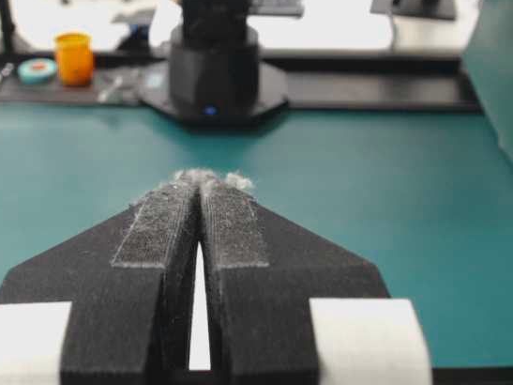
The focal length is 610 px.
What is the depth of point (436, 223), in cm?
62.2
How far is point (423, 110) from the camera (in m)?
0.84
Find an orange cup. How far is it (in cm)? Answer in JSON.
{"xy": [74, 55], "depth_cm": 84.6}
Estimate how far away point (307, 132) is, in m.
0.78
